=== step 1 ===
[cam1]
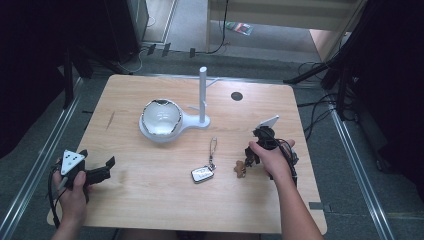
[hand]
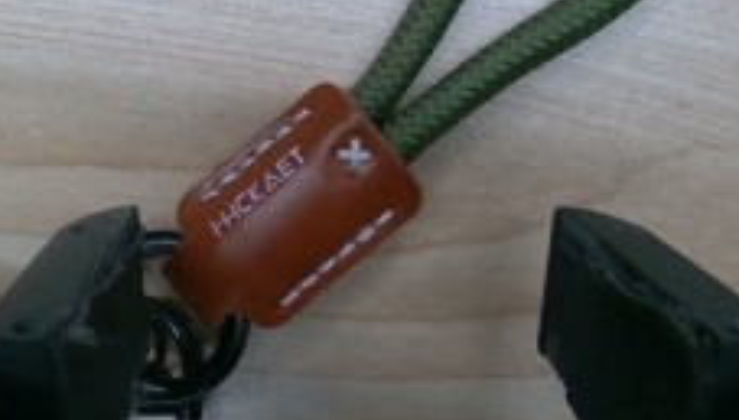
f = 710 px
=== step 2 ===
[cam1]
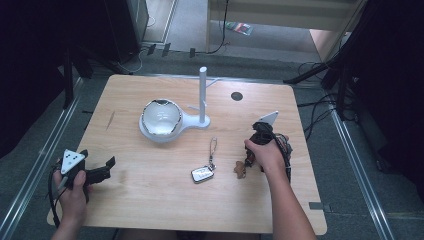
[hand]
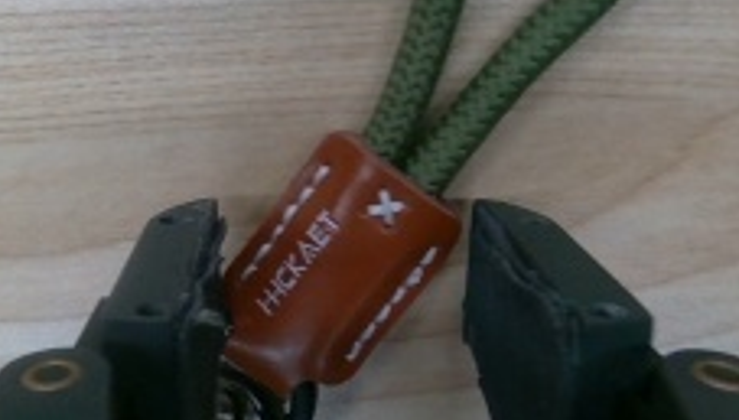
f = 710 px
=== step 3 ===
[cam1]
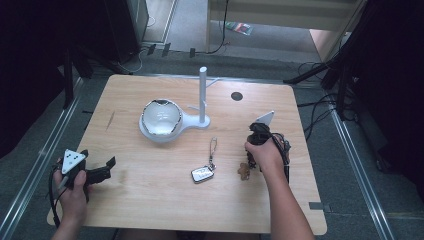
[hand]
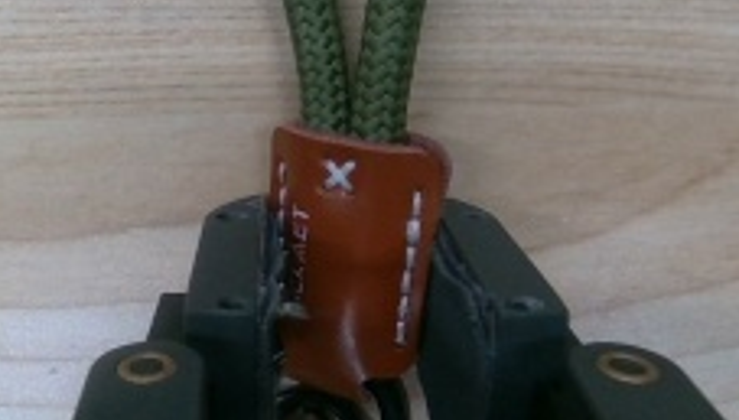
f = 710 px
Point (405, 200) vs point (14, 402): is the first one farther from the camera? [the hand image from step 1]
yes
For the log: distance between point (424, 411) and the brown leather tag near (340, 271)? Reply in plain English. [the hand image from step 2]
49 mm or so.
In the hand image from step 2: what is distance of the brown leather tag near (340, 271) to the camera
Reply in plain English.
Its depth is about 84 mm.
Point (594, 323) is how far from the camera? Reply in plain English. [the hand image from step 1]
I'd estimate 85 mm.
